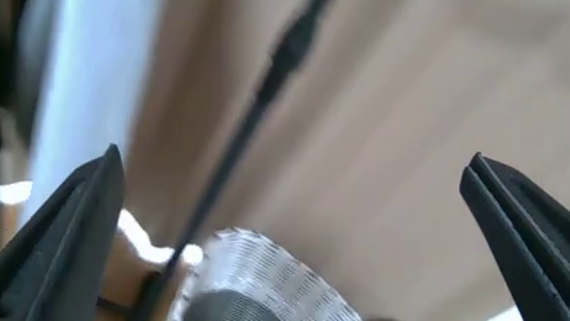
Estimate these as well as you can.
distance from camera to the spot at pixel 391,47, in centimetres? It's about 73.2cm away.
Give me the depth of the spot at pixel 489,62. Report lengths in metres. Close to 0.743m.
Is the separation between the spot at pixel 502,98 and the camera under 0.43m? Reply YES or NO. NO
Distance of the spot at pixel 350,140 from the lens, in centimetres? 87.2cm.
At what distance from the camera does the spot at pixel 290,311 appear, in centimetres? It's roughly 76.8cm from the lens.
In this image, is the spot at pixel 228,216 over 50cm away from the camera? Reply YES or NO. YES
